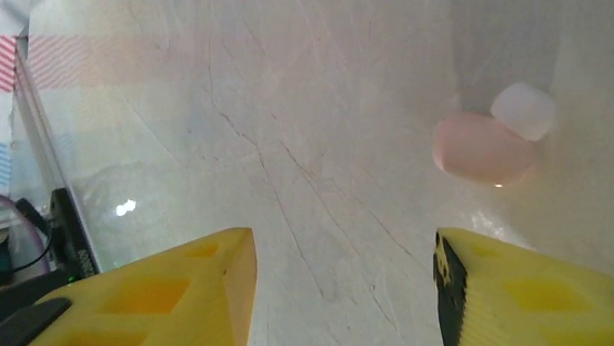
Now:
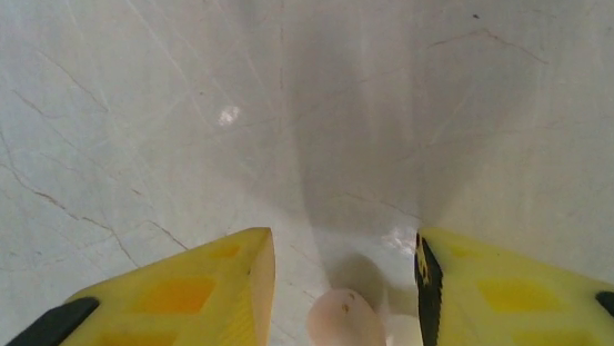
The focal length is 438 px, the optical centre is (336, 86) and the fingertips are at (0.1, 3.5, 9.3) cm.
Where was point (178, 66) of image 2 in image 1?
[307, 19]
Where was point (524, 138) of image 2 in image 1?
[550, 81]
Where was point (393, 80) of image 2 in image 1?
[446, 28]
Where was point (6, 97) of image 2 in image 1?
[215, 44]
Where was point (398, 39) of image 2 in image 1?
out of view
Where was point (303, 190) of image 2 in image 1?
[377, 121]
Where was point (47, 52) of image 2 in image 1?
[239, 12]
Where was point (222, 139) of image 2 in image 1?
[328, 75]
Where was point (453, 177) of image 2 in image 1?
[489, 116]
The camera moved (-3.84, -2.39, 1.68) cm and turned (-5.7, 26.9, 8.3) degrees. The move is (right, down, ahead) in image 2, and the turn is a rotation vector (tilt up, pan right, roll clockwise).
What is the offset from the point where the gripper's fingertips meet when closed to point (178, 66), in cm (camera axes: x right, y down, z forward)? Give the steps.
Match in image 1: (307, 19)
Lens distortion: small
Without the rotation = (307, 19) rotated by (5.7, -26.9, -8.3) degrees = (57, -20)
Disparity in x = 57 - 178 = -121 px
Pixels from centre = 57 - 336 = -279 px
Depth = (focal length * move right - pixels from centre * move ahead) / disparity = (438 * (-3.84) - (-279) * 1.68) / (-121) = (-1681.92 - (-468.72)) / (-121) = -1213.2 / (-121) = 10.0 cm
Right of the camera = (x - centre x) * depth / focal length = (178 - 336) * 10.0 / 438 = -3.6 cm
Down from the camera = (y - centre y) * depth / focal length = (66 - 86) * 10.0 / 438 = -0.5 cm
Offset = (right, down, depth) - fingertips = (-3.6, -0.5, 10.0) - (0.1, 3.5, 9.3) = (-3.7, -4.0, 0.7) cm
If I closed now, would that point be between the fingertips? no
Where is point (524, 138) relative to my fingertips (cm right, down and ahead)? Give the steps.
Match in image 1: (550, 81)
Lens distortion: small
Without the rotation = (550, 81) rotated by (5.7, -26.9, -8.3) degrees = (325, 25)
Disparity in x = 325 - 524 = -199 px
Pixels from centre = 325 - 336 = -11 px
Depth = (focal length * move right - pixels from centre * move ahead) / disparity = (438 * (-3.84) - (-11) * 1.68) / (-199) = (-1681.92 - (-18.48)) / (-199) = -1663.44 / (-199) = 8.4 cm
Right of the camera = (x - centre x) * depth / focal length = (524 - 336) * 8.4 / 438 = 3.6 cm
Down from the camera = (y - centre y) * depth / focal length = (138 - 86) * 8.4 / 438 = 1.0 cm
Offset = (right, down, depth) - fingertips = (3.6, 1.0, 8.4) - (0.1, 3.5, 9.3) = (3.5, -2.5, -0.9) cm
If I closed now, would that point be between the fingertips? no
